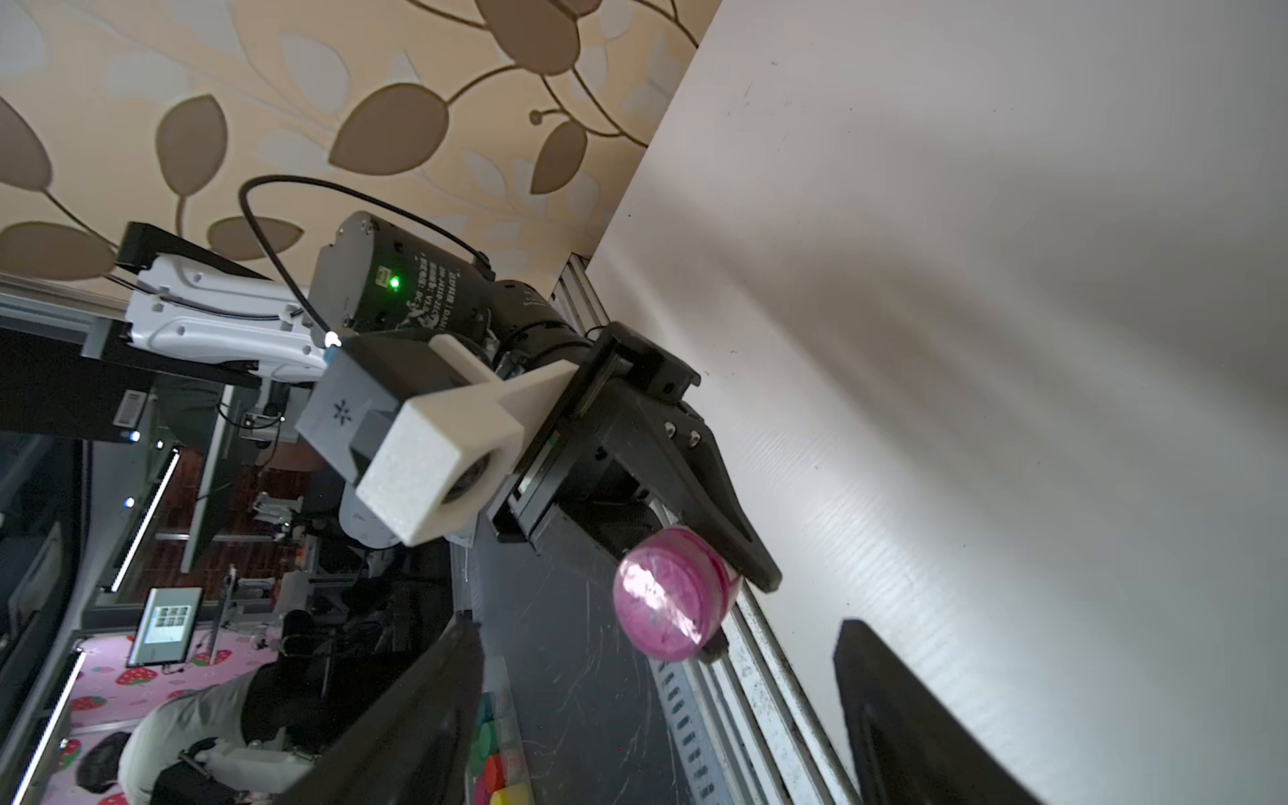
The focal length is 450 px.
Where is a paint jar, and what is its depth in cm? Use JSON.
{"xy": [677, 588], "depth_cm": 13.1}
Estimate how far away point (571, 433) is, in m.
0.176
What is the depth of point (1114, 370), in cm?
20.8
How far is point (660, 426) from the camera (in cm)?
16.7
